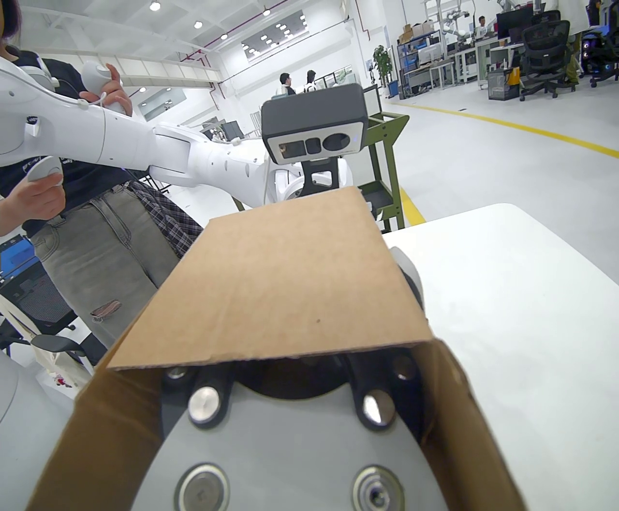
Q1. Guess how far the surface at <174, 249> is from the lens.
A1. It's 25.8 in away.

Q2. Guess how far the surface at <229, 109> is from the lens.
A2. It's 202.9 in away.

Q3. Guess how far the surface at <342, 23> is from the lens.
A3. It's 183.6 in away.

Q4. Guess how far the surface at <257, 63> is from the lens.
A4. It's 195.5 in away.

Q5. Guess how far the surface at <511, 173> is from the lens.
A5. It's 57.7 in away.

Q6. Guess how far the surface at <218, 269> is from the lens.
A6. It's 3.4 in away.

